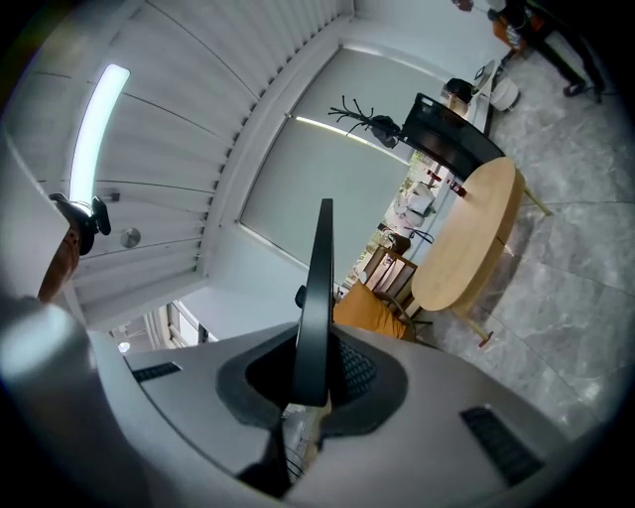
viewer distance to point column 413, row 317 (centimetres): 128.5
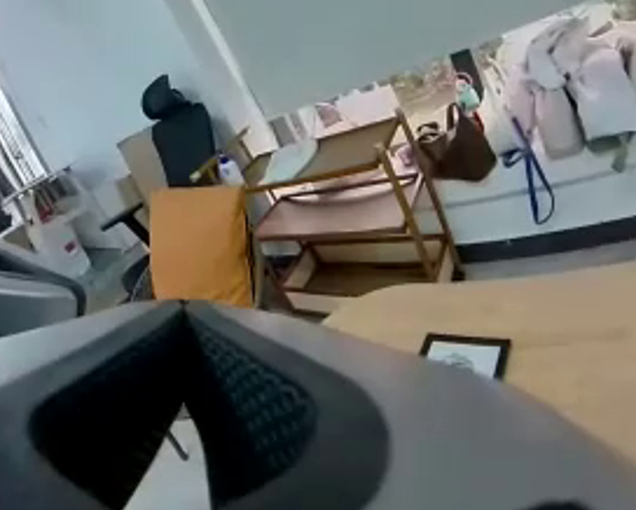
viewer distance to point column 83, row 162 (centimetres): 226.3
